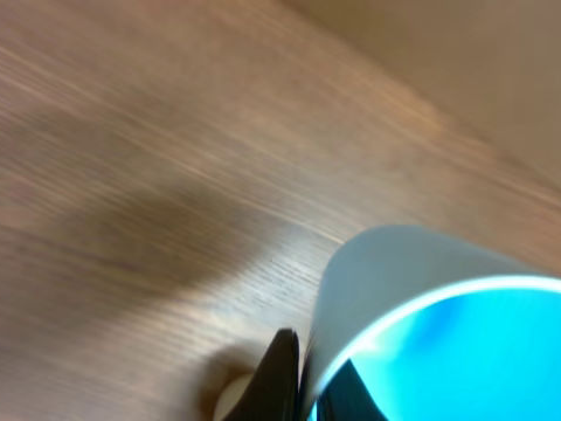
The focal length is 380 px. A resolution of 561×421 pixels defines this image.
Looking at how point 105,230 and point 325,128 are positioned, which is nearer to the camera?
point 105,230

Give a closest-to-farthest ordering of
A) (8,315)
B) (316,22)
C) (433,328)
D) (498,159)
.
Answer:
(433,328)
(8,315)
(316,22)
(498,159)

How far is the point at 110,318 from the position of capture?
0.284 meters

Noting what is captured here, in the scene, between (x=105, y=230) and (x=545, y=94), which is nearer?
(x=105, y=230)

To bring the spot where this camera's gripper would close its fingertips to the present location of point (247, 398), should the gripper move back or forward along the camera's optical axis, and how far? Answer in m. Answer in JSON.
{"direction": "back", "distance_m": 0.032}

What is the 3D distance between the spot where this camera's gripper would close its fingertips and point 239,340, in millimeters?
222

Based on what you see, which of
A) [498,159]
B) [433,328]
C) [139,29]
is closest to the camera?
[433,328]

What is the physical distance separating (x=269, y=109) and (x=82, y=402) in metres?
0.259

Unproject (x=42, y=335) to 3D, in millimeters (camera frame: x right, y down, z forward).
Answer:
(-164, 86, 274)

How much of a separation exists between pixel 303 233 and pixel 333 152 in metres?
0.076

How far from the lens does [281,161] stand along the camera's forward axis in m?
0.320

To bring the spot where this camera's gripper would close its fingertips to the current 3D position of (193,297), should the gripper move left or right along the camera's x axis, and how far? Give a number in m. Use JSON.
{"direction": "left", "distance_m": 0.073}

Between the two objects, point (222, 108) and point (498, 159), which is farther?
point (498, 159)

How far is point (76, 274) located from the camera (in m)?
0.282

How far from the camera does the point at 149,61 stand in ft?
0.996

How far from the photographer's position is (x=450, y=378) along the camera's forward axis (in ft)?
0.422

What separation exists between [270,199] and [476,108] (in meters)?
0.230

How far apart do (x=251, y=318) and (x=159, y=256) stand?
0.086 metres

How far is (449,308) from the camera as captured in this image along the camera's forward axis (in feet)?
0.443

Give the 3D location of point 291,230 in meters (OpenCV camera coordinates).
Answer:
(0.010, 0.017, 0.318)

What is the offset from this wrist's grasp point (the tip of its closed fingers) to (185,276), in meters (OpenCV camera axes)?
(-0.079, 0.016, 0.202)

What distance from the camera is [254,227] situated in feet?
1.022

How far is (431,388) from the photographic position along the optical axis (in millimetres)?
130

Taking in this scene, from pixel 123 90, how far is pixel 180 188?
8.5cm

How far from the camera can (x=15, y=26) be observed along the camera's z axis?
286 millimetres

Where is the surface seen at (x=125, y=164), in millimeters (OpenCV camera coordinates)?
(-115, -35, 294)

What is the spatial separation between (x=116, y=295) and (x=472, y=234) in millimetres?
318
